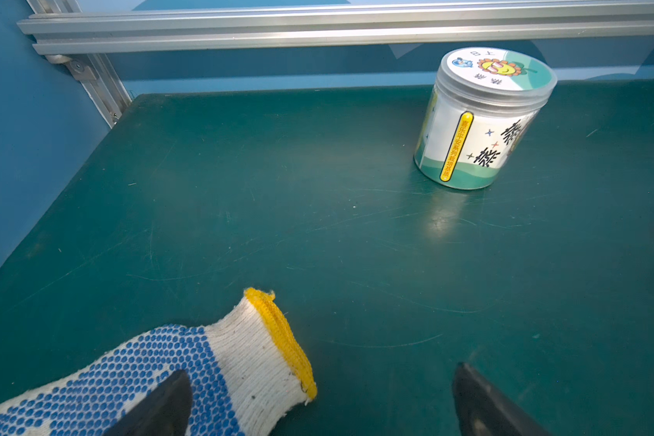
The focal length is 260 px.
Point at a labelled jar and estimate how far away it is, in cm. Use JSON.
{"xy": [480, 118], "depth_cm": 19.5}
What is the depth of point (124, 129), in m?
0.326
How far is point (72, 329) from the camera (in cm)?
17.8
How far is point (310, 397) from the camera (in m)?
0.148
